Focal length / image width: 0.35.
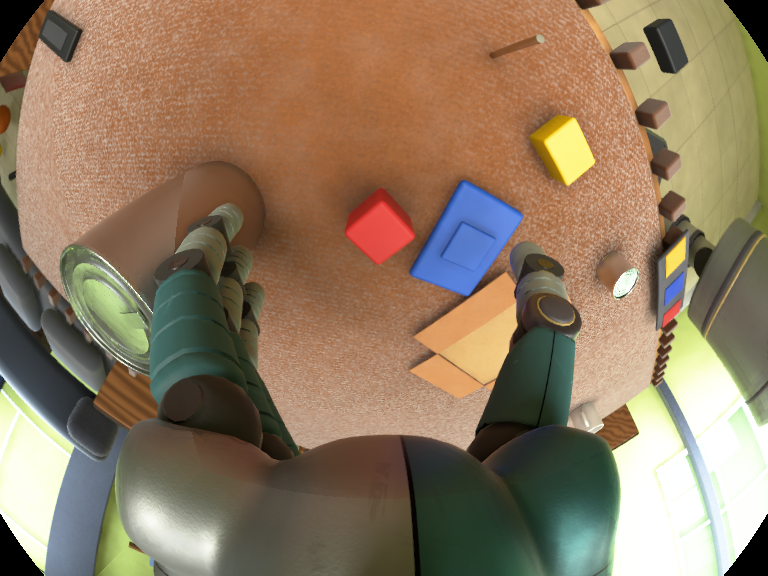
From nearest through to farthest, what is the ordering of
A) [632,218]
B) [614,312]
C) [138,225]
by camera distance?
[138,225] → [632,218] → [614,312]

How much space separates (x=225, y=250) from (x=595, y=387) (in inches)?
35.32

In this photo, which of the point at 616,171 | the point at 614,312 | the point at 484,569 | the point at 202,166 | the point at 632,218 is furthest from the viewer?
the point at 614,312

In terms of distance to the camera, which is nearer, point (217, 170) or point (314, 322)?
point (217, 170)

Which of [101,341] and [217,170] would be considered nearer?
[101,341]

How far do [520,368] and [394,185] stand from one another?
0.720 feet

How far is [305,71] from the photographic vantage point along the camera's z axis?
0.611ft

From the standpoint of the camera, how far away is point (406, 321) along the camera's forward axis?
0.378 meters

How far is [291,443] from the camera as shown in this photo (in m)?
0.114

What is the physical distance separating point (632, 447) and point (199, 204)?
9.545 ft

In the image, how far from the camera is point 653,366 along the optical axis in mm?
577

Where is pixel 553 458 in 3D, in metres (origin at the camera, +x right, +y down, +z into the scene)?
(0.039, 0.039, 0.044)

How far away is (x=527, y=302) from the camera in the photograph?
0.424ft

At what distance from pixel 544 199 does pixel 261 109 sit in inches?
12.80

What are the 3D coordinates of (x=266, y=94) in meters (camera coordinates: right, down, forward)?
(-0.114, -0.188, 0.196)

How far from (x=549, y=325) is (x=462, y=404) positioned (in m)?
0.500

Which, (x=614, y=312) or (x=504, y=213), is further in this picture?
(x=614, y=312)

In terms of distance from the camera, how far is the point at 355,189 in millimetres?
264

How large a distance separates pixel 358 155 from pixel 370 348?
28.2 centimetres

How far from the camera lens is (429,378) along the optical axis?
1.477 feet

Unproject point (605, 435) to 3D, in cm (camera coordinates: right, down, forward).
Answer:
(134.7, 89.7, 105.8)

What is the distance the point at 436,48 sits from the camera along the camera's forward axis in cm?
17.5

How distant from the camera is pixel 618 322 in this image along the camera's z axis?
409 millimetres
